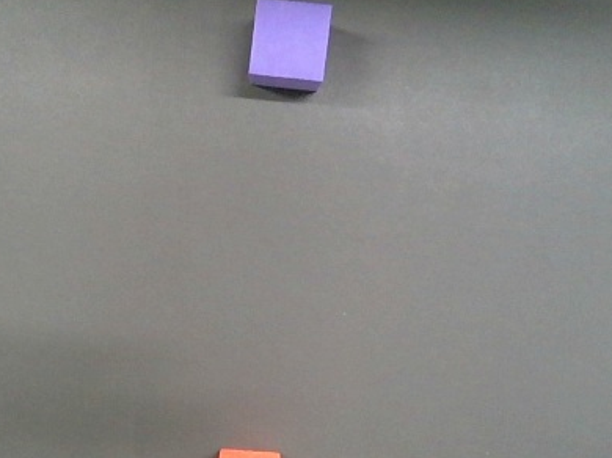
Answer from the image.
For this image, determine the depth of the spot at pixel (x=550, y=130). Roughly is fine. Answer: approx. 0.58 m
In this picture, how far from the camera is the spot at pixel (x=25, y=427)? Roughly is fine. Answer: approx. 0.57 m
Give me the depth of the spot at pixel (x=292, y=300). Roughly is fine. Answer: approx. 0.58 m
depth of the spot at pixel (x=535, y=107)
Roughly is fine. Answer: approx. 0.58 m
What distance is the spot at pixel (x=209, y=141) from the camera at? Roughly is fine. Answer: approx. 0.56 m
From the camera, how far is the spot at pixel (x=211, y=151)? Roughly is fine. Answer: approx. 0.57 m
